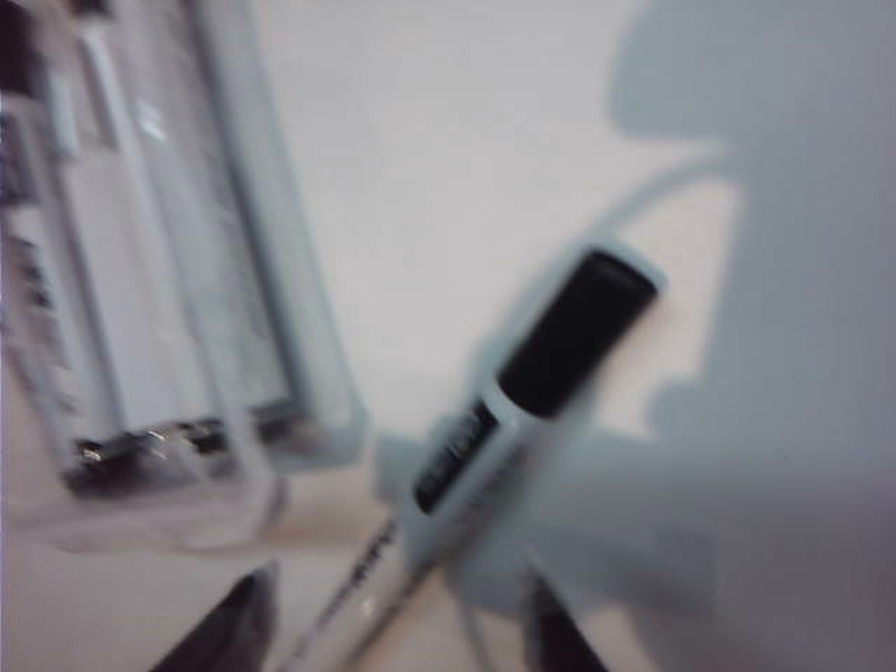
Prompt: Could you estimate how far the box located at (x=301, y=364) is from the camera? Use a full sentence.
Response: The camera is separated from the box located at (x=301, y=364) by 17 centimetres.

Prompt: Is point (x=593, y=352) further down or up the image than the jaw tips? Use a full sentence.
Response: Point (x=593, y=352) is further up in the image.

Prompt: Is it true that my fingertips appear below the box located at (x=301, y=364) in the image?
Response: Yes.

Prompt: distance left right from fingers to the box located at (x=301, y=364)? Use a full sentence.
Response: Centering the tool tip on the box located at (x=301, y=364) calls for a sideways translation of 3 centimetres to the left.

